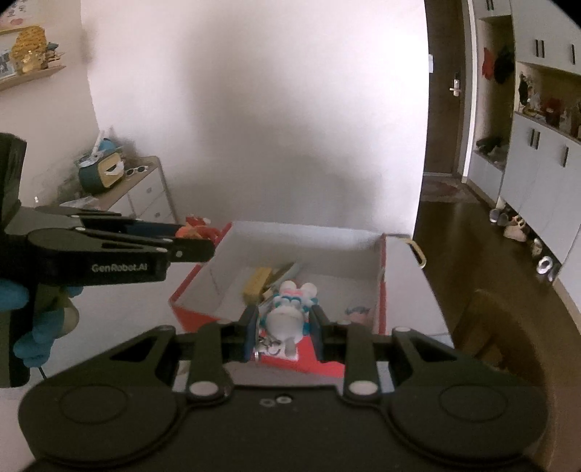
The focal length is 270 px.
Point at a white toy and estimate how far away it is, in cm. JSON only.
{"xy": [285, 321], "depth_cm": 13.8}
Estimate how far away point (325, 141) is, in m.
1.082
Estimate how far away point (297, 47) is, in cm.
84.5
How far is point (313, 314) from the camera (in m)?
0.133
